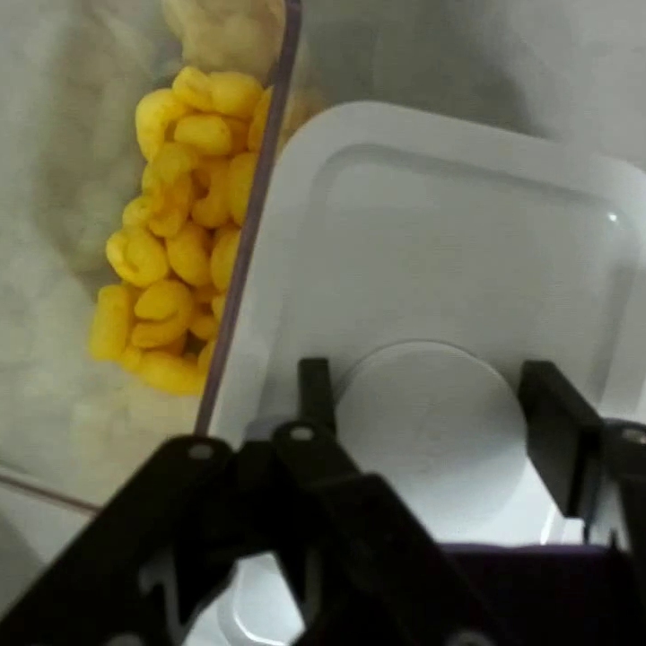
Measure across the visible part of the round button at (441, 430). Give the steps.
Real size ≈ 5.3 cm
Endpoints: (365, 359), (514, 500)
Apparent size = sqrt((514 - 365)^2 + (500 - 359)^2) = 205 px
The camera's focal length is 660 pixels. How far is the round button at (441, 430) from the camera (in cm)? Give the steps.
Depth = focal length * real size / apparent size = 660 * 5.3 / 205 = 17.1 cm
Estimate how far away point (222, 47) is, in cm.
32.1
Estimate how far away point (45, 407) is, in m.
0.355
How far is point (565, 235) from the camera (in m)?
0.173
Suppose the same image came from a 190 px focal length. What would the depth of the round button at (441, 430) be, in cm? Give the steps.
Depth = focal length * real size / apparent size = 190 * 5.3 / 205 = 4.9 cm
